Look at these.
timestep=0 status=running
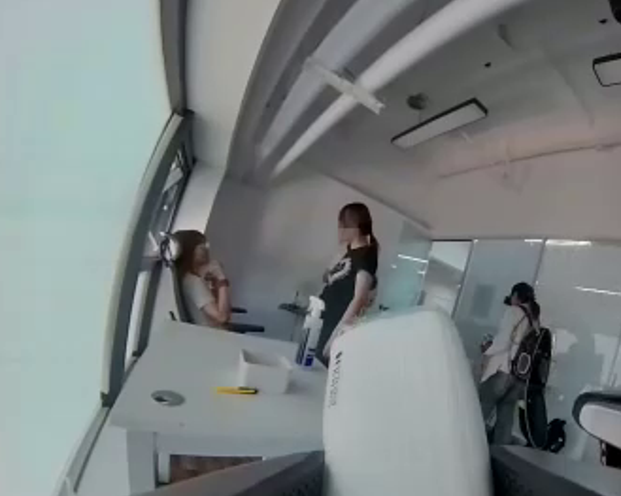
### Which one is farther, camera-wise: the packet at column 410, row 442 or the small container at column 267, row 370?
The small container is further away.

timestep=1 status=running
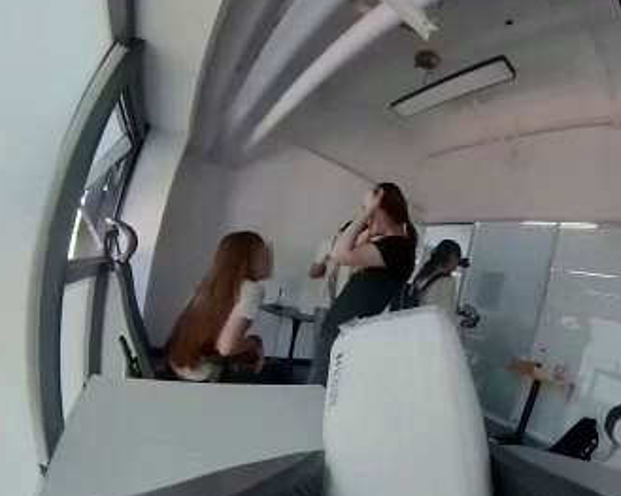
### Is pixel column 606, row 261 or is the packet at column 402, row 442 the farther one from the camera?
Pixel column 606, row 261 is deeper.

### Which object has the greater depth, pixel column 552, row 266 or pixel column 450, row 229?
Farther: pixel column 450, row 229

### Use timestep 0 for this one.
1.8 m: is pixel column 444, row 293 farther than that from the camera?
Yes.

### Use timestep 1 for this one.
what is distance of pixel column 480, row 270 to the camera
Close to 3.10 m.

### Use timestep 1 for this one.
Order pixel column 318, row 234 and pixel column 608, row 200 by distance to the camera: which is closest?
The nearer one is pixel column 608, row 200.

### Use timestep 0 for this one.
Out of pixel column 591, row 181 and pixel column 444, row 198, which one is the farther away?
Farther: pixel column 444, row 198

